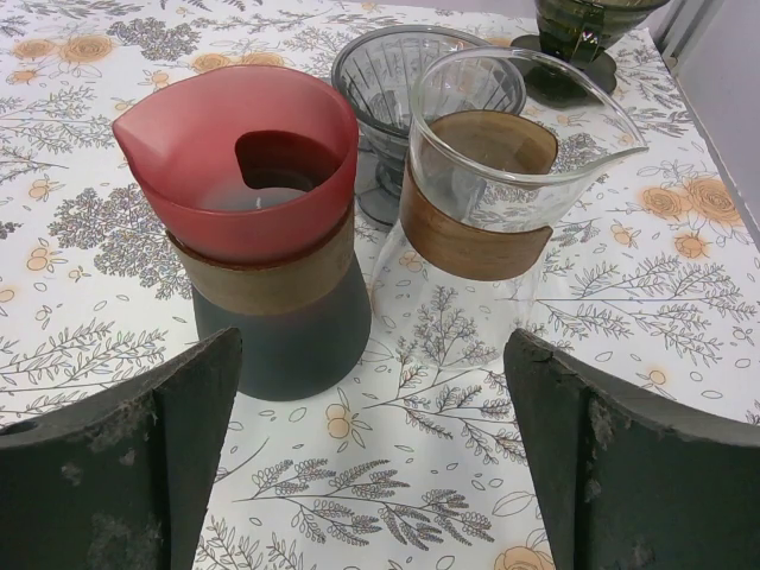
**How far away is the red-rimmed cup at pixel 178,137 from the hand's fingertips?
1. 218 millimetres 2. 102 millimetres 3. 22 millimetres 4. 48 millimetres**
2

